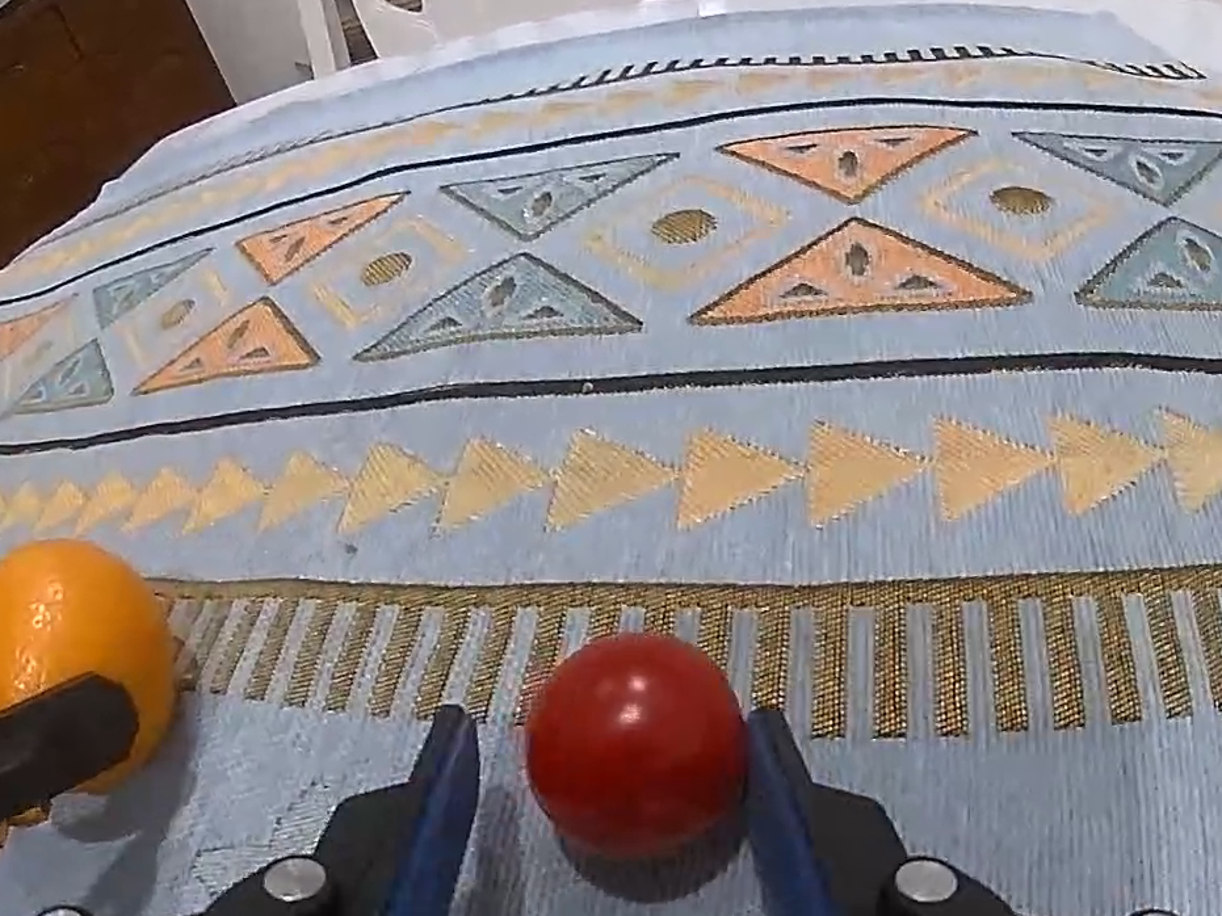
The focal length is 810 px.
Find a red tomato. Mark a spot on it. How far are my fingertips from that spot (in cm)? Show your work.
Where the fingertips would meet: pixel (610, 751), depth ≈ 12.9 cm
Red tomato: pixel (635, 725), depth ≈ 10.7 cm
Ahead = object depth - fingertip depth = 10.7 - 12.9 = -2.2 cm
Right of the fingertips ≈ 0.3 cm
Down from the fingertips ≈ -1.0 cm
Distance = √(ahead² + right² + down²) = √((-2.2)² + 0.3² + (-1.0)²) = 2.4 cm
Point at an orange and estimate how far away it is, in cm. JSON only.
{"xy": [59, 612], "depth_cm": 13.7}
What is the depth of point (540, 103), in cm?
30.7
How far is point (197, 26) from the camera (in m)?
1.409
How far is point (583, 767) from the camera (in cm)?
10.7
